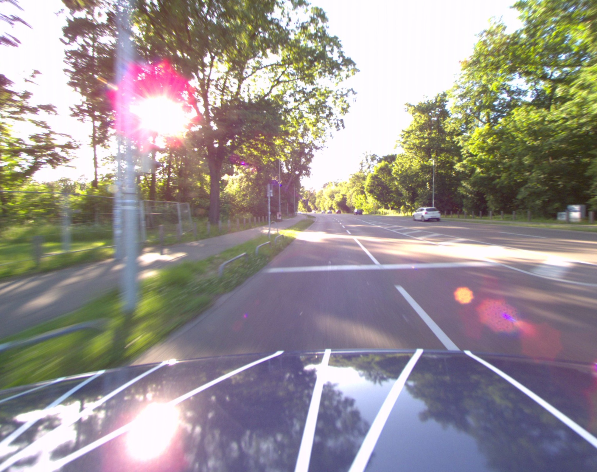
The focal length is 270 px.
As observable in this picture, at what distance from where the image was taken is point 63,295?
6.12 metres

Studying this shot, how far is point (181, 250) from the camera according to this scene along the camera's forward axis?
463 inches

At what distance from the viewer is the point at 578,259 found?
6.88 metres

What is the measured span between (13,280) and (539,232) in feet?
66.2

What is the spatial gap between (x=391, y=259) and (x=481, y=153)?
28911 millimetres

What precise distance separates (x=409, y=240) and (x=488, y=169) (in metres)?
24.3

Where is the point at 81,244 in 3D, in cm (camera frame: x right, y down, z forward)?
(-977, 31, 1371)

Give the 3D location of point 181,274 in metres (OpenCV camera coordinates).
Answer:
(-2.75, 0.89, 7.00)

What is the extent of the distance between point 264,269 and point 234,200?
2548 centimetres

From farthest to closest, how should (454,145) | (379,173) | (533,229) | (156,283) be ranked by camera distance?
1. (379,173)
2. (454,145)
3. (533,229)
4. (156,283)

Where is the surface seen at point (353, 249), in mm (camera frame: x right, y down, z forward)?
(2263, 546, 10846)

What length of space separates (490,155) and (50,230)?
38639mm

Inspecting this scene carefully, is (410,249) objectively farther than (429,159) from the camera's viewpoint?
No

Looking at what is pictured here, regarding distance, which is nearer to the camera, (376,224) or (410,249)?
(410,249)

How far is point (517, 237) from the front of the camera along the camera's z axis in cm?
1180

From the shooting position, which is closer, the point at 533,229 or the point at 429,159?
the point at 533,229

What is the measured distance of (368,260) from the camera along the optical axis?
8.65 m

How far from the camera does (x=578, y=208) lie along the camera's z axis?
18.3 meters

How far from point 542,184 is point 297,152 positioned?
41.9 m

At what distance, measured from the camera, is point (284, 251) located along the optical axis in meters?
11.6

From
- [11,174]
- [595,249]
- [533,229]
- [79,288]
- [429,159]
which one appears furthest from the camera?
[429,159]

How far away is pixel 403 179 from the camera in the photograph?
1769 inches

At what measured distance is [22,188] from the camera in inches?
830
